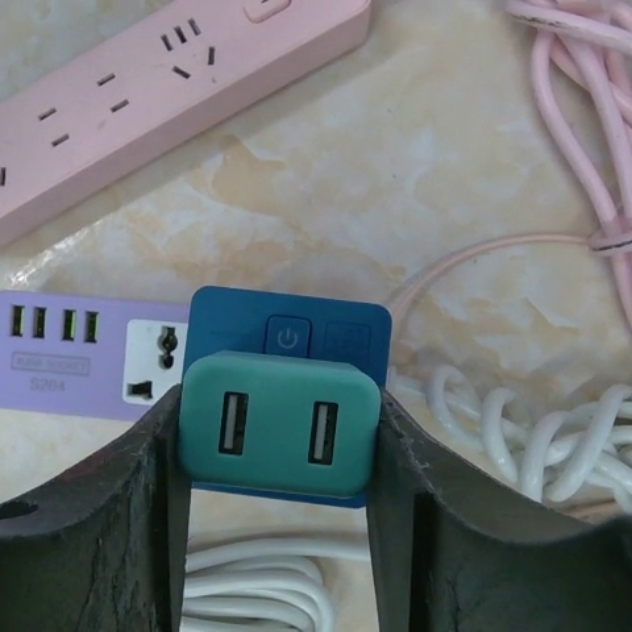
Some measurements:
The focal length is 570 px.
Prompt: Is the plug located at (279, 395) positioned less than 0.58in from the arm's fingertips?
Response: no

